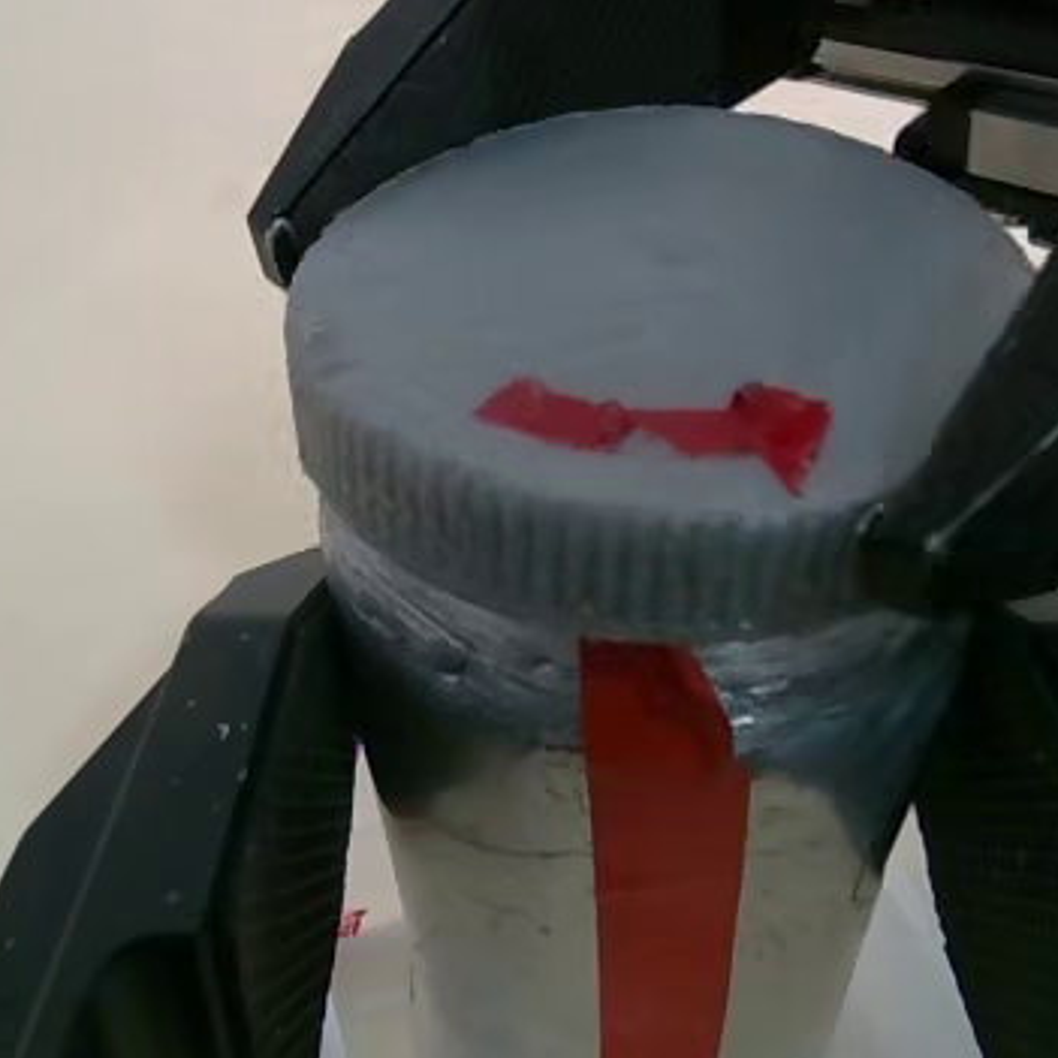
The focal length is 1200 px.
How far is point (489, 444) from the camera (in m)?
0.064
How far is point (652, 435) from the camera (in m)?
0.064
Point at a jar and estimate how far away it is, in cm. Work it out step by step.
Pixel: (607, 984)
Edge pixels: (344, 613), (935, 719)
Apparent span = √((935 − 344)² + (719 − 613)²) = 600 px
True span ≈ 3.9 cm
Depth = focal length × true span ÷ apparent span = 1200 × 3.9 ÷ 600 = 7.8 cm
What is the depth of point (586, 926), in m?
0.081
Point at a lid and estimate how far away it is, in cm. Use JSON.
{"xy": [649, 402], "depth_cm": 6.6}
